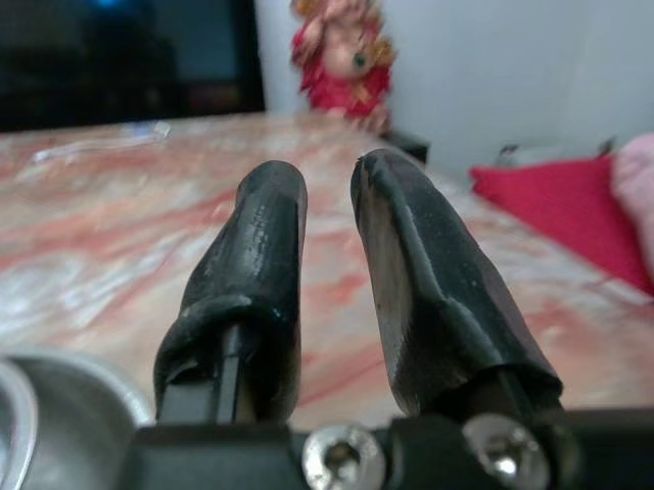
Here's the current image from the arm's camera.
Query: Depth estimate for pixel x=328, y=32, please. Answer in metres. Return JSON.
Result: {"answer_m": 1.201}
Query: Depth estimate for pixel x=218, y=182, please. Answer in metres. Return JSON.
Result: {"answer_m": 0.508}
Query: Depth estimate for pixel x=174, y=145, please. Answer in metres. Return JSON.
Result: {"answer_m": 0.701}
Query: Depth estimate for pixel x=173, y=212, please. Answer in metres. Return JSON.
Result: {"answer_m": 0.422}
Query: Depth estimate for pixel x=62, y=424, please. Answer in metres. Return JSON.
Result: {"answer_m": 0.145}
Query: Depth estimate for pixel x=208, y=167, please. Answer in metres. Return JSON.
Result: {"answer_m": 0.566}
